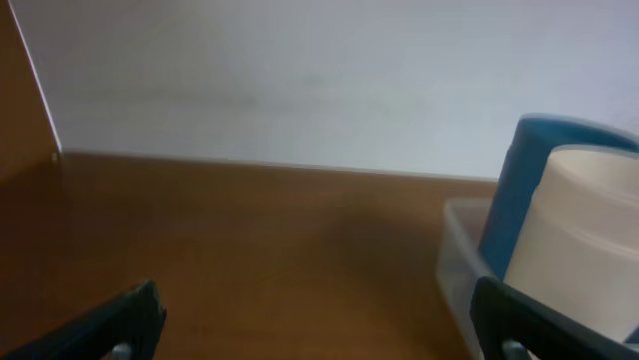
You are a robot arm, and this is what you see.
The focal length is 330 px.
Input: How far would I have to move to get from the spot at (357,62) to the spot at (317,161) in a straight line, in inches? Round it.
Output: 8 inches.
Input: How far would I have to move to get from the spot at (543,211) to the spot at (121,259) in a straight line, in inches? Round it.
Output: 17 inches.
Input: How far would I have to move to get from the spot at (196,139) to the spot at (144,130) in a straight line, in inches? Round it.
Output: 4 inches.
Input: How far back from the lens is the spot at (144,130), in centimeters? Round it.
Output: 64 centimeters.
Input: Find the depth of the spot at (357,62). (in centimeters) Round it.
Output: 56 centimeters.
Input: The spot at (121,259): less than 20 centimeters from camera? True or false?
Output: False.
